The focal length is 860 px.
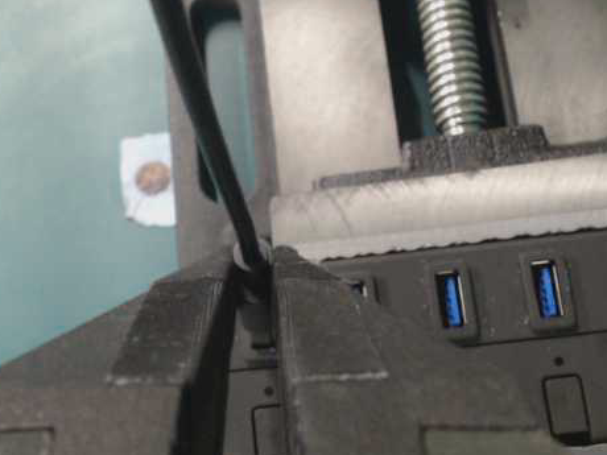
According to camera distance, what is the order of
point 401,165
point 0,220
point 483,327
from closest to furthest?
1. point 483,327
2. point 401,165
3. point 0,220

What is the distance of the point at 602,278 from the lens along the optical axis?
0.19 m

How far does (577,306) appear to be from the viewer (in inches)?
7.42

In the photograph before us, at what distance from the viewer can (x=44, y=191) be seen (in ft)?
0.87

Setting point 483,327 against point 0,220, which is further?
point 0,220

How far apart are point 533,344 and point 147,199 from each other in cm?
12.7

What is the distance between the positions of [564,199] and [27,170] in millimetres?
162

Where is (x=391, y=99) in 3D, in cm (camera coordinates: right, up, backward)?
(2.4, 3.5, -23.4)

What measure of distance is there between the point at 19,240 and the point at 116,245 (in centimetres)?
3.1

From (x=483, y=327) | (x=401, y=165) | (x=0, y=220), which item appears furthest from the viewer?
(x=0, y=220)

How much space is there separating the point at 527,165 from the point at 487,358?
0.05m

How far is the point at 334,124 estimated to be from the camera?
23.3cm

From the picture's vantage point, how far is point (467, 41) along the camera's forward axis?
22.3 centimetres

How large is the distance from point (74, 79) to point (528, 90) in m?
0.14

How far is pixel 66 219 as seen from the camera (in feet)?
0.86

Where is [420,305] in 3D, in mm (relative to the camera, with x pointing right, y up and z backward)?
(26, -17, -190)

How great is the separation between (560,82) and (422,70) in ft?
0.15

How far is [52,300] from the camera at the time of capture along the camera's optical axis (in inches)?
10.01

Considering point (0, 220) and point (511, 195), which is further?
point (0, 220)

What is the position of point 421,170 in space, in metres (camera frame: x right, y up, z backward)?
(0.028, 0.013, -0.205)

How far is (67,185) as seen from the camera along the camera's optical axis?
26.4 centimetres

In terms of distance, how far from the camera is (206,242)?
9.76 inches

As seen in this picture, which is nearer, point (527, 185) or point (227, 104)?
point (527, 185)
